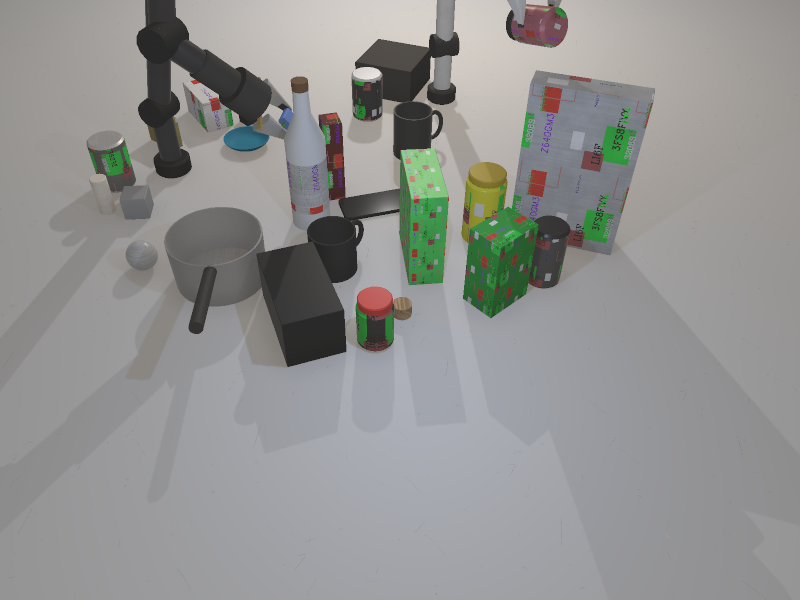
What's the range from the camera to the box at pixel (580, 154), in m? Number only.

1.24

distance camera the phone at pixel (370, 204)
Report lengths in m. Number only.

1.46

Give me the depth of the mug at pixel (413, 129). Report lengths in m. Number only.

1.53

